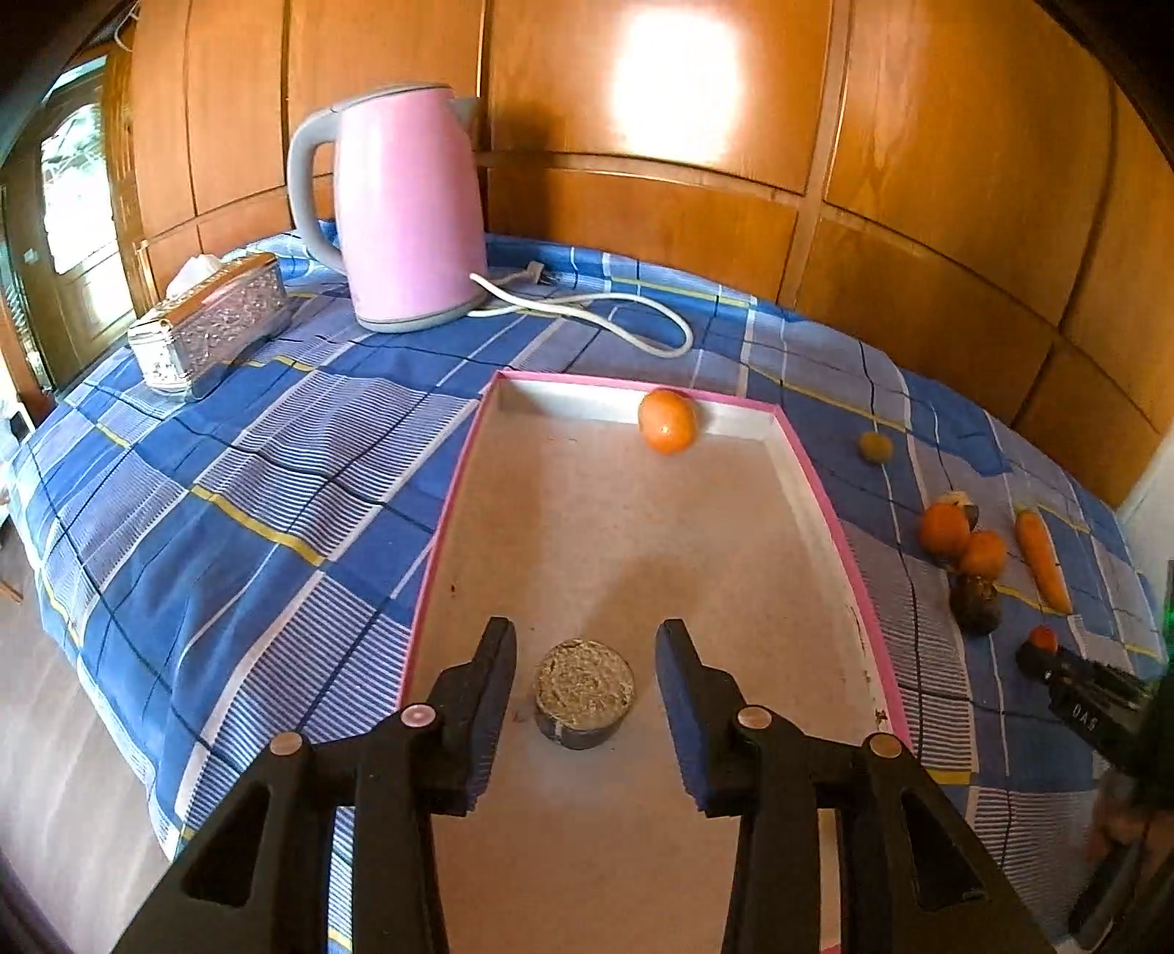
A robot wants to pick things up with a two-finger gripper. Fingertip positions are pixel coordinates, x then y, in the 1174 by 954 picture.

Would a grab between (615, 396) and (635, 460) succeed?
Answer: Yes

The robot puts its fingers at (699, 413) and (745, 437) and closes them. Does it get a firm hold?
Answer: No

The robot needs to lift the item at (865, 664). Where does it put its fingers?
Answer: [[421, 494], [526, 500]]

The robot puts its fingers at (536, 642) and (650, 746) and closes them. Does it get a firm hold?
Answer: Yes

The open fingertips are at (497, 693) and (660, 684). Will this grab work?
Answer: Yes

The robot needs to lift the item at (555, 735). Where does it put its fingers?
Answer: [[510, 687], [652, 717]]

